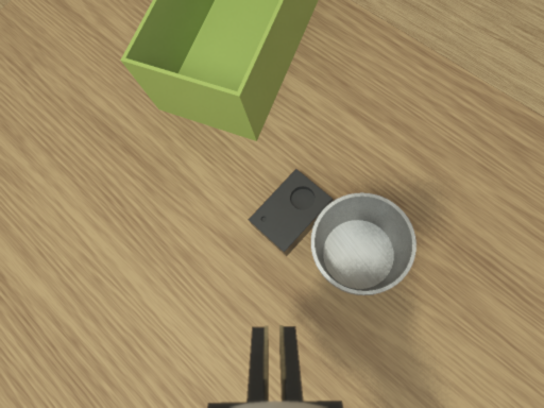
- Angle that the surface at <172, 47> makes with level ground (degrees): 90 deg
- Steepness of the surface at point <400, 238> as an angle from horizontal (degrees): 82 deg
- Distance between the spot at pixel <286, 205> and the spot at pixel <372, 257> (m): 0.08 metres
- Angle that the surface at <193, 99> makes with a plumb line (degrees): 0 deg
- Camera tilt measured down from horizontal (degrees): 72 deg
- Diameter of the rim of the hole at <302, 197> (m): 0.02 metres
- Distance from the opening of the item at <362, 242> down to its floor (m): 0.05 metres
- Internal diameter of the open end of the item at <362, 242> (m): 0.07 metres
